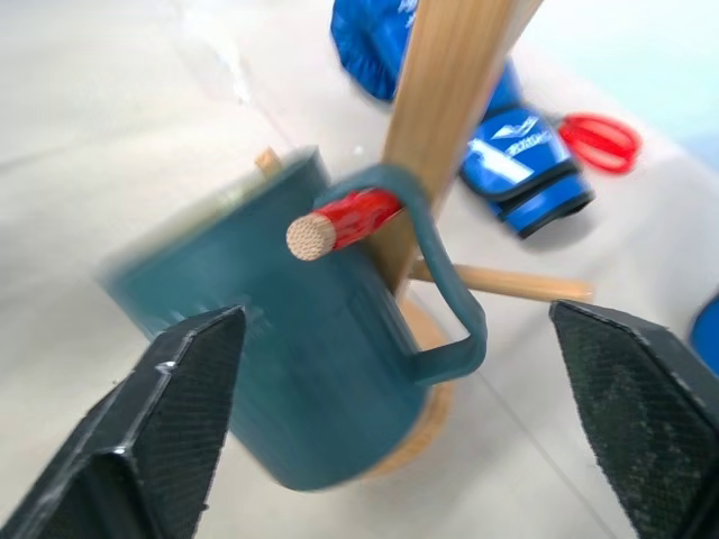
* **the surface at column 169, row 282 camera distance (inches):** 4.7
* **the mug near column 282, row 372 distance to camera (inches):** 5.0
